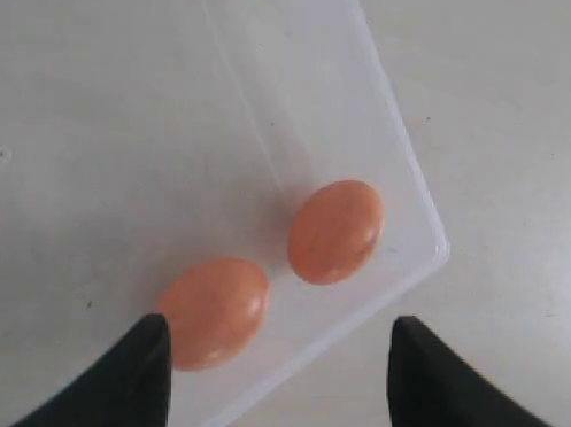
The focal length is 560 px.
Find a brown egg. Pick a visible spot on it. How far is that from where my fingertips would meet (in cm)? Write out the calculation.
Where the fingertips would meet: pixel (288, 353), depth ≈ 12.0 cm
Brown egg: pixel (213, 307), depth ≈ 24.3 cm
Forward = object depth - fingertip depth = 24.3 - 12.0 = 12.3 cm
Right of the fingertips ≈ -3.3 cm
Down from the fingertips ≈ 1.3 cm
Total distance = √(forward² + right² + down²) = √(12.3² + (-3.3)² + 1.3²) = 12.8 cm
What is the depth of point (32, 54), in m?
0.26
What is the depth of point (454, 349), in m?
0.36
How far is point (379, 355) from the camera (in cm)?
33.5
